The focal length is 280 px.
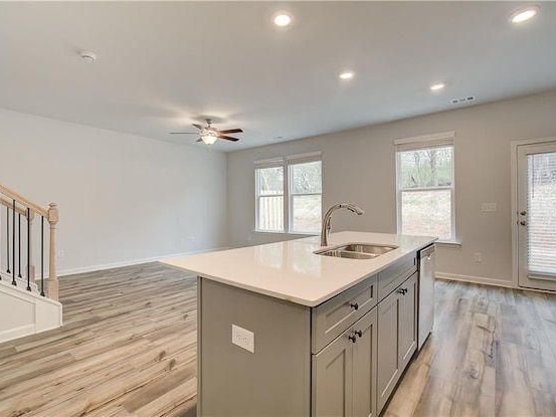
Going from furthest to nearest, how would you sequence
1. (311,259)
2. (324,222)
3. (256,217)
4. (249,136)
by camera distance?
(256,217), (249,136), (324,222), (311,259)

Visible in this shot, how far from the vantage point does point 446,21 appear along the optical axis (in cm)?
223

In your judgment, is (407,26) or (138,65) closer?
(407,26)

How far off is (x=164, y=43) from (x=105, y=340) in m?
2.65

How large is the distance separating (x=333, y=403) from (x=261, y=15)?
2.46 meters

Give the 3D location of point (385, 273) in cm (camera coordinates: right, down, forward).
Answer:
(60, 37, 159)

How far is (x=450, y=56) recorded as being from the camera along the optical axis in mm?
2757

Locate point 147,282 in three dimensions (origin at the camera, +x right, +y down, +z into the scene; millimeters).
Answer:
(-2003, 1136, 4210)

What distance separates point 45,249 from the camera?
431cm

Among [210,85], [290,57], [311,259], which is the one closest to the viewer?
[311,259]

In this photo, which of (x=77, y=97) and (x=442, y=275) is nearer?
(x=77, y=97)

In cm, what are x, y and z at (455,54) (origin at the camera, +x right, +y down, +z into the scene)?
(169, -146, 272)

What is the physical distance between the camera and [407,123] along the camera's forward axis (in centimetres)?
471

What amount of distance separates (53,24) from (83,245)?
3.73 m

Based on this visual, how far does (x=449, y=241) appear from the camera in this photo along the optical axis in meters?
4.42

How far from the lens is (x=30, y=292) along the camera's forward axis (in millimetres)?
2490

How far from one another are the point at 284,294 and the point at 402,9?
225 centimetres

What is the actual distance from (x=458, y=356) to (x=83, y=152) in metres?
5.84

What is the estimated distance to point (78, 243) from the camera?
4700 millimetres

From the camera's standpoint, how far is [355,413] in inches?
50.6

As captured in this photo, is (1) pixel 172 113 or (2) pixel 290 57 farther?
(1) pixel 172 113

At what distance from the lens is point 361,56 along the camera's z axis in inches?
106

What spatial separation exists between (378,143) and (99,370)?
16.1ft
